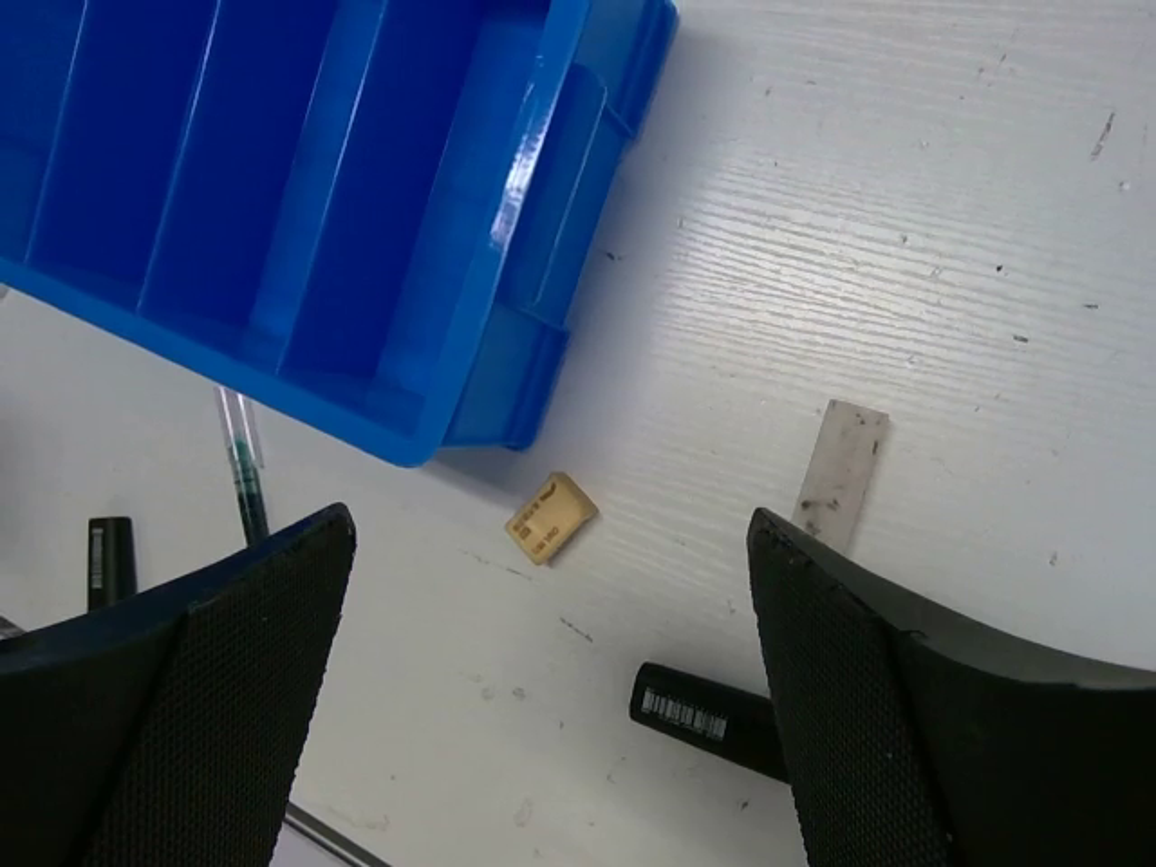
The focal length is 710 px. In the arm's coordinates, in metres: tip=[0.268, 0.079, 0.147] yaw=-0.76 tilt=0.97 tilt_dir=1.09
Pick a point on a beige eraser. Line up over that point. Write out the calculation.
Beige eraser: pixel (548, 522)
Spot straight below the gripper: (692, 497)
Offset right in the picture ≈ -0.056 m
Offset up in the picture ≈ -0.012 m
Picture right, in the arm's axes = (cos(yaw), sin(yaw)) = (cos(-0.76), sin(-0.76)) = (0.725, -0.689)
Picture up, in the arm's axes = (-sin(yaw), cos(yaw)) = (0.689, 0.725)
Move = offset right * picture right + offset up * picture up = -0.056 * (0.725, -0.689) + (-0.012) * (0.689, 0.725) = (-0.049, 0.030) m
Goal = tip + move = (0.268, 0.079) + (-0.049, 0.030) = (0.219, 0.109) m
Distance to move = sqrt((-0.049)^2 + 0.030^2) = 0.057 m
Lined up before the move (within 0.02 m)? 0.057 >= 0.02, so no
